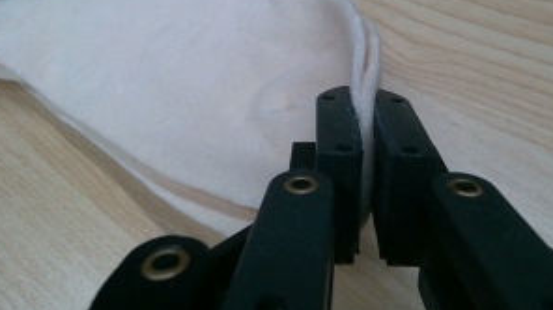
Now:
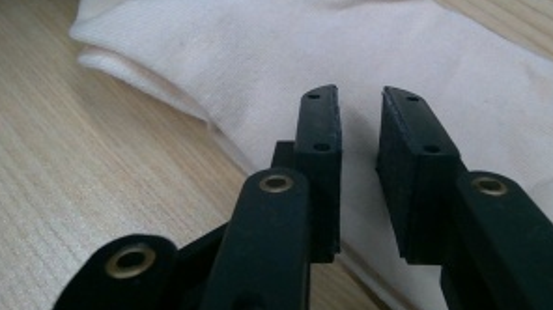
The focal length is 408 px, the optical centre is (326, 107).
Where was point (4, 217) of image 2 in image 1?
out of view
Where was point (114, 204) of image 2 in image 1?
out of view
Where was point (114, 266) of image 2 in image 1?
on the gripper
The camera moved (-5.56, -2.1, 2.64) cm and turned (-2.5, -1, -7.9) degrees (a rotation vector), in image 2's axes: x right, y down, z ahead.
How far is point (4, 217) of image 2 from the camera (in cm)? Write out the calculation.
Same point in image 1: out of view, so can't triangulate
Depth by eye ≈ 10.5 cm
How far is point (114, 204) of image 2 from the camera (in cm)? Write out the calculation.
Same point in image 1: out of view, so can't triangulate
Depth by eye ≈ 10.6 cm
